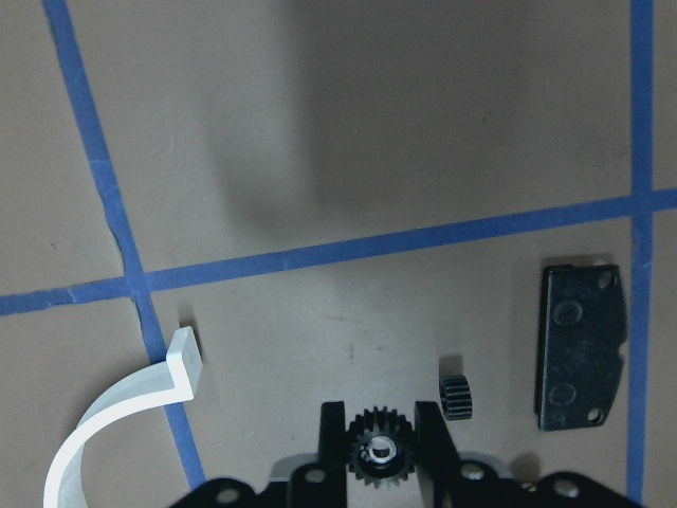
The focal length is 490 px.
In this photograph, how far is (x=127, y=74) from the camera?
0.204 meters

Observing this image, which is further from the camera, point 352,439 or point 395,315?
point 395,315

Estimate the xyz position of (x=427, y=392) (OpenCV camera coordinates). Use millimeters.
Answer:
(45, 71, 256)

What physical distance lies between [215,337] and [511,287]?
0.484ft

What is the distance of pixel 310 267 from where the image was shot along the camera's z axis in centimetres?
23.3

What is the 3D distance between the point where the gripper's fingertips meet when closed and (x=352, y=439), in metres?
0.018

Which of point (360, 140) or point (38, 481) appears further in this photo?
point (38, 481)

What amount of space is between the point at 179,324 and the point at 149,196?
64 millimetres

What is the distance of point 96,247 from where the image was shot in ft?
0.742

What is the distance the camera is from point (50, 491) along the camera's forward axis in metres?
0.235

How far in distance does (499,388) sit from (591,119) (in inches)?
5.48

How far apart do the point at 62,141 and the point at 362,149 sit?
0.130 m

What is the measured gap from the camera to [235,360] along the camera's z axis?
247 mm

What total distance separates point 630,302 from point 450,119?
131 millimetres

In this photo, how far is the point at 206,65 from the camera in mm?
205

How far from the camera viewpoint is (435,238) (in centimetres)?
23.1

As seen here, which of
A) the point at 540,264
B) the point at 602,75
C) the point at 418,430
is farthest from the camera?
the point at 540,264

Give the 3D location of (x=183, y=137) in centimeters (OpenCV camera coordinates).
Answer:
(-6.8, -5.2, 21.3)

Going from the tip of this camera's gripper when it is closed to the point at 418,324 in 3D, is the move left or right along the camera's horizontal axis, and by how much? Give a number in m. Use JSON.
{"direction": "right", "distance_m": 0.026}

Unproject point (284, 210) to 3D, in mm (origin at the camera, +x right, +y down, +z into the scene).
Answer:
(-26, -21, 225)

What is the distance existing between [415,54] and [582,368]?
0.171 meters

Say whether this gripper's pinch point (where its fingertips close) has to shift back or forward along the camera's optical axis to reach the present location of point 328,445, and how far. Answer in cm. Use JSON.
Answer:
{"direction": "back", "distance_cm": 3.0}

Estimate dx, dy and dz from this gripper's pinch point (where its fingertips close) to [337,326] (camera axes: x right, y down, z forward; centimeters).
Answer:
(-1.4, -2.3, 8.3)

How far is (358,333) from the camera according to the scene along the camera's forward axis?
24.5cm

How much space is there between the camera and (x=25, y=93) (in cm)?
20.5

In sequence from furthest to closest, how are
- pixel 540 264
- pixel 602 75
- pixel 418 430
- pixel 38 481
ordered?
pixel 38 481
pixel 540 264
pixel 602 75
pixel 418 430

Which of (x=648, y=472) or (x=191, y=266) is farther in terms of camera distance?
(x=648, y=472)
